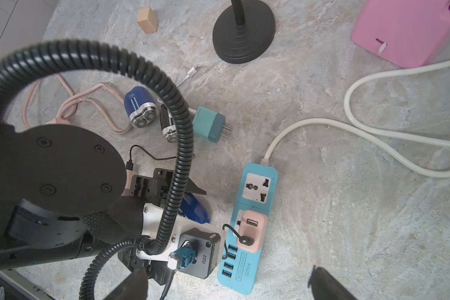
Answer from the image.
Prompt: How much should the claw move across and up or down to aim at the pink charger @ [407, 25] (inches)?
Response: Right: 8.6 inches / up: 5.2 inches.

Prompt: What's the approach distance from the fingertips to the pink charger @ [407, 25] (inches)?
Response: 8.6 inches.

